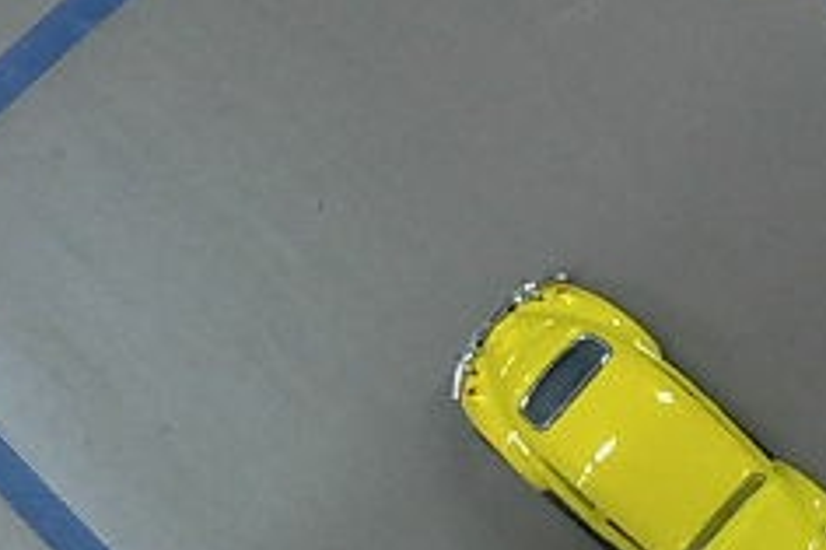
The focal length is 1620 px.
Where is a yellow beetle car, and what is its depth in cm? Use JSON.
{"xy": [747, 548], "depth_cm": 38.6}
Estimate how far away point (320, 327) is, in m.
0.409
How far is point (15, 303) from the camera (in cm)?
40.2
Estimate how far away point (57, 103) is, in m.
0.401
